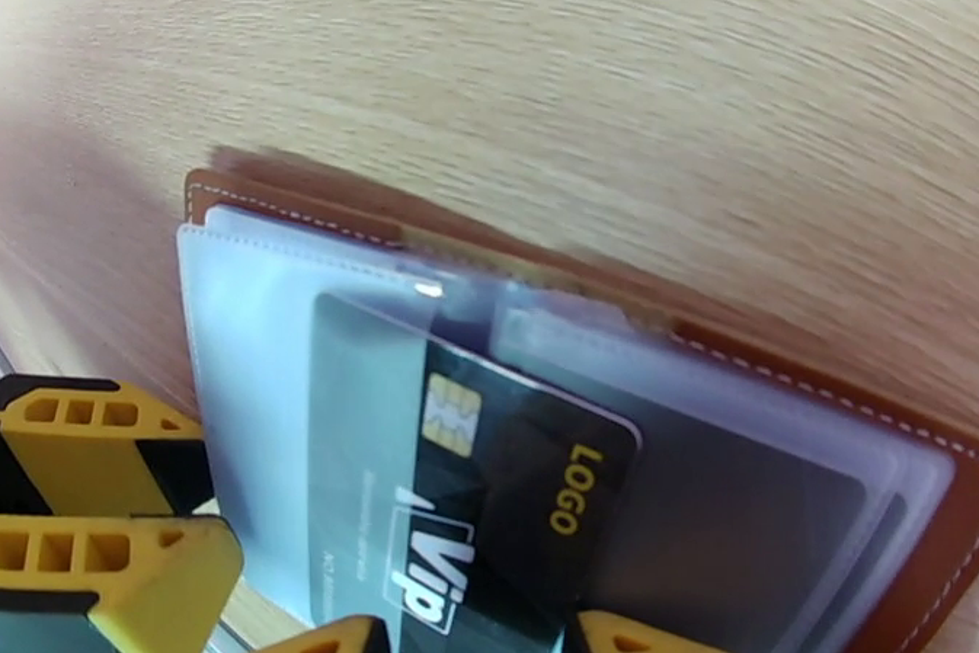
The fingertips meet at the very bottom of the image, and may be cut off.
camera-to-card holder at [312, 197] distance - 10.7 centimeters.
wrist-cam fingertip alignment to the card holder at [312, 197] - Left 3.1 centimeters and up 5.8 centimeters.
